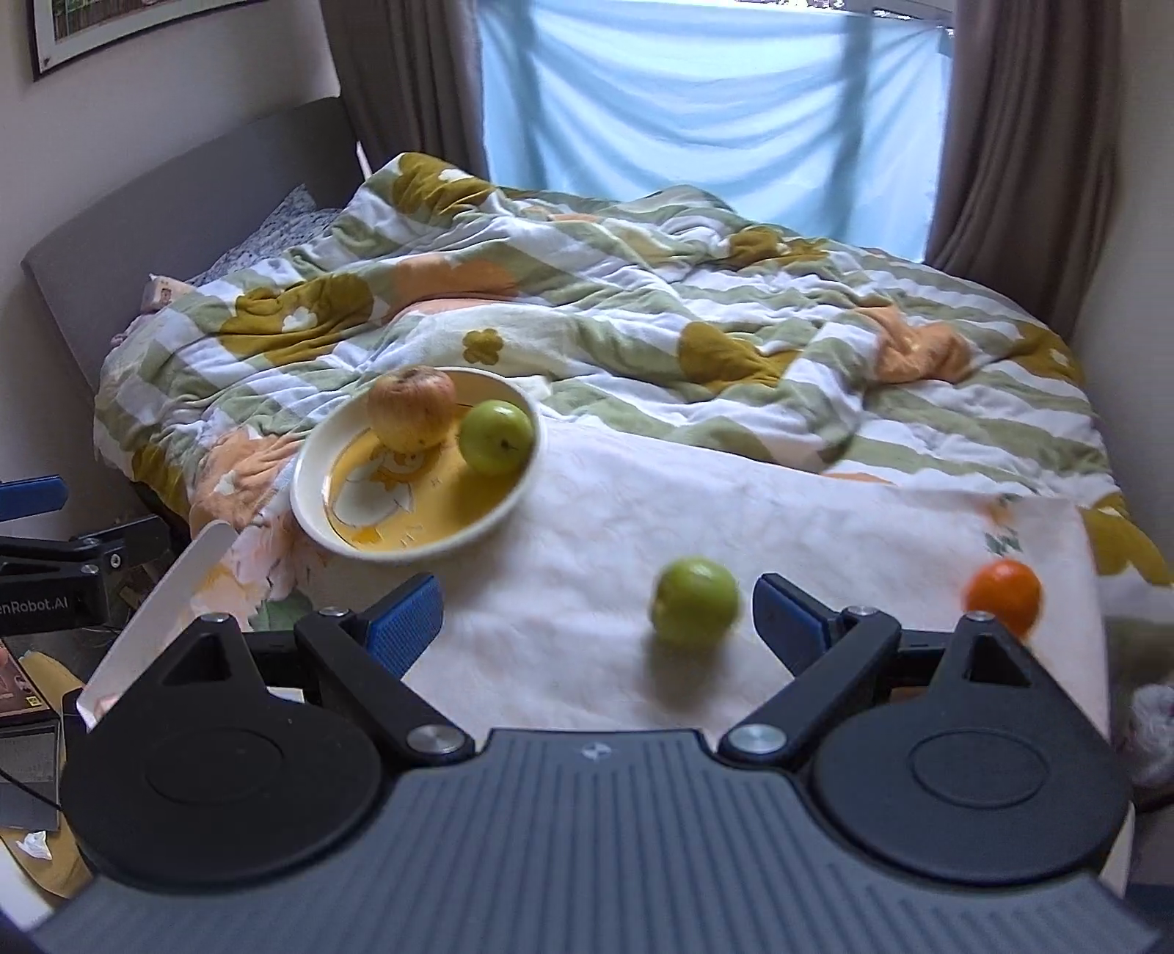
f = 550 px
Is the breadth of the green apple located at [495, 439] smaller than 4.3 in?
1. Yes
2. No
1.
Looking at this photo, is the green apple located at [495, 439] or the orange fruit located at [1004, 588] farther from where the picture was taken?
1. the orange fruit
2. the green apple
2.
